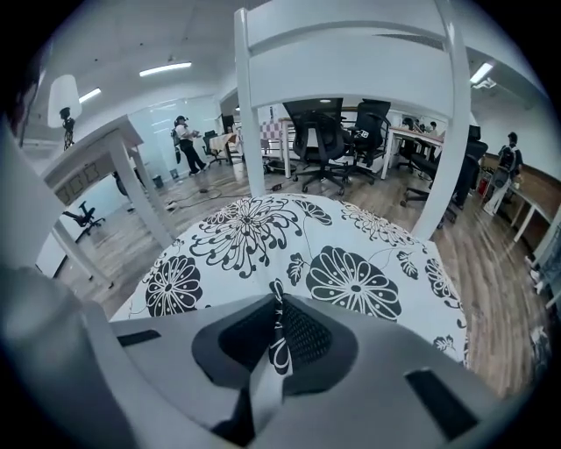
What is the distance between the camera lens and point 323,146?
953 mm

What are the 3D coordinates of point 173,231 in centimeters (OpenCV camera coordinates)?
(-94.1, 2.8, 95.5)

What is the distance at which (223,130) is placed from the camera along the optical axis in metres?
2.375

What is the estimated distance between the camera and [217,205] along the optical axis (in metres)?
1.251

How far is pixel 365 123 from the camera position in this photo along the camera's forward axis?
1.163 m

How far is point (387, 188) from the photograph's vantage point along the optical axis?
4.278 feet

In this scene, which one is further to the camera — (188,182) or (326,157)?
(188,182)

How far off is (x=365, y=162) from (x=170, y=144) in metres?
4.876

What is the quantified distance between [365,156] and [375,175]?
333mm

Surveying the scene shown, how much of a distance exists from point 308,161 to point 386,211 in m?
0.814

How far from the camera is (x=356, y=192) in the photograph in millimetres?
1228

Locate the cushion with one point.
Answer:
(264, 238)

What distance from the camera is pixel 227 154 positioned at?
2905 mm

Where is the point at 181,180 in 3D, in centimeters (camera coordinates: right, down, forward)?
(-239.3, -113.9, 259.3)

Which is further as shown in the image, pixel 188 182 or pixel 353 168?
pixel 188 182

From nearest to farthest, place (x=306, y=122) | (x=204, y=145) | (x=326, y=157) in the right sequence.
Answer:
1. (x=306, y=122)
2. (x=326, y=157)
3. (x=204, y=145)

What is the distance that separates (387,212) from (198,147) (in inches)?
193.26

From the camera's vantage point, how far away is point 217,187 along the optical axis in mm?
1712
